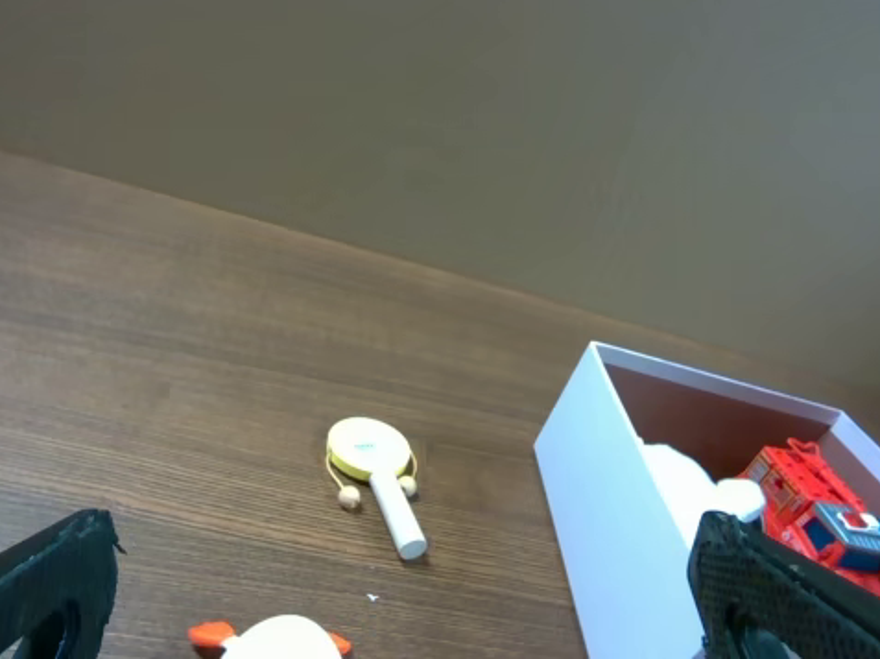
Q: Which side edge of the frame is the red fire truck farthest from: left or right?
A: left
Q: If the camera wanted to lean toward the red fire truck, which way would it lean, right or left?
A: right
